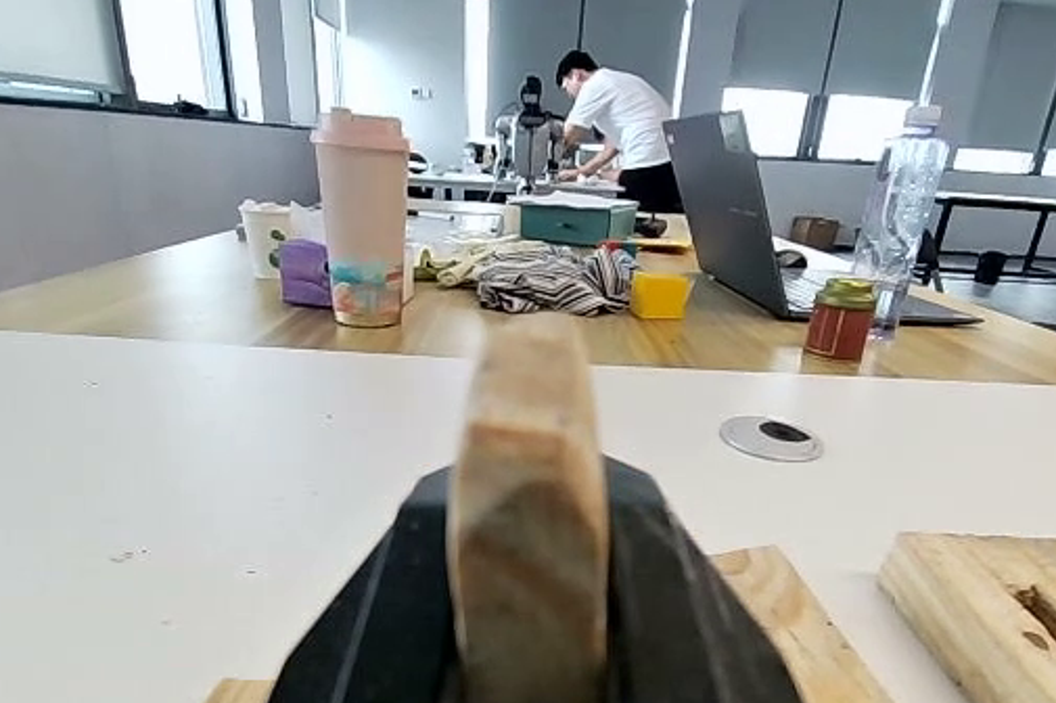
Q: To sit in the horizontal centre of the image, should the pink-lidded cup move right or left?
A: right
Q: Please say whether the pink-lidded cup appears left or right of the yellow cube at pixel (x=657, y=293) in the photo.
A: left
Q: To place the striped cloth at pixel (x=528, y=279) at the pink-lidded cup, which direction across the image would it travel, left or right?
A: left
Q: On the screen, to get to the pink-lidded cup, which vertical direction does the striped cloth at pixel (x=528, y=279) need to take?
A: up
